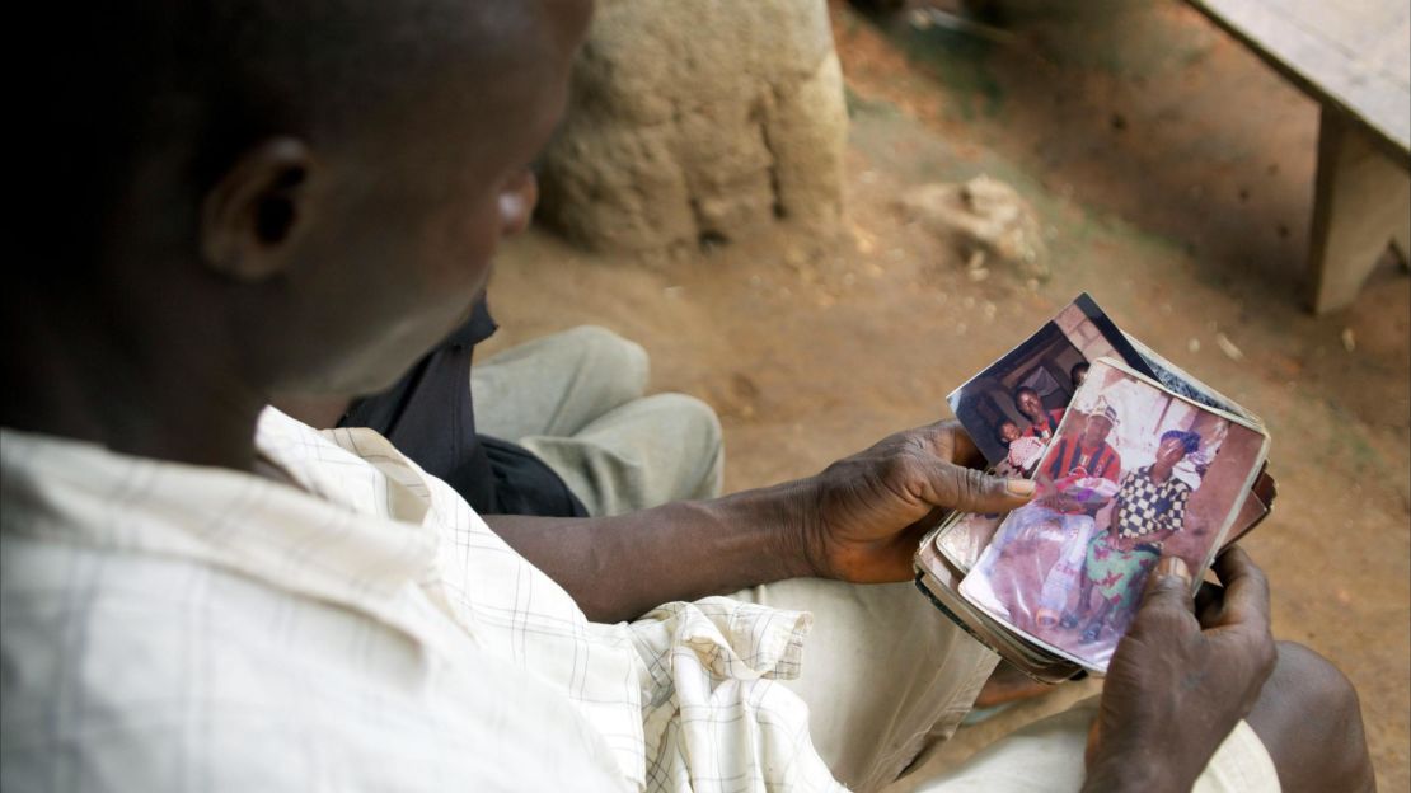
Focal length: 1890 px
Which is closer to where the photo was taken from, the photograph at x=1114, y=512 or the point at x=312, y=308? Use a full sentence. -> Checking the photograph at x=1114, y=512 against the point at x=312, y=308, the one with less depth is the point at x=312, y=308.
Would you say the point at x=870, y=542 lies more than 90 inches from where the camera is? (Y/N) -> N.
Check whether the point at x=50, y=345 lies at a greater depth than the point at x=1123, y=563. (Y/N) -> N.
